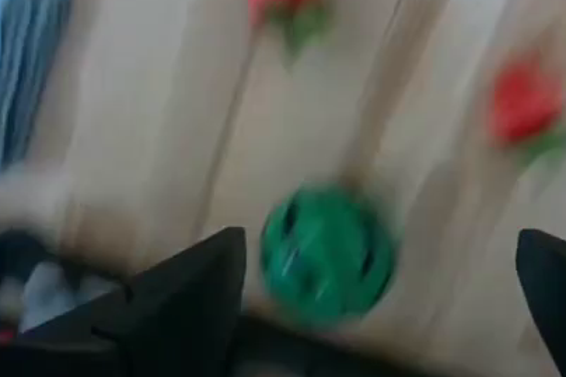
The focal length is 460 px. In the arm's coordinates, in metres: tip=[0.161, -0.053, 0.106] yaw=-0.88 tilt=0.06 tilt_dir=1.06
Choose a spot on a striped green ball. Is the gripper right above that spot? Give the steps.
Striped green ball: at (325, 252)
Going straight down, the gripper lands at: (368, 138)
Error right in the picture ≈ -0.019 m
Error up in the picture ≈ -0.039 m
Picture right, in the arm's axes = (cos(yaw), sin(yaw)) = (cos(-0.88), sin(-0.88)) = (0.637, -0.771)
Picture up, in the arm's axes = (-sin(yaw), cos(yaw)) = (0.771, 0.637)
Move = error right × picture right + error up × picture up = -0.019 × (0.637, -0.771) + (-0.039) × (0.771, 0.637) = (-0.042, -0.010) m
Goal = tip + move = (0.161, -0.053) + (-0.042, -0.010) = (0.119, -0.063) m
Length of the move = √((-0.042)² + (-0.010)²) = 0.043 m
Lined up (within 0.02 m)? 0.043 ≥ 0.02, so no
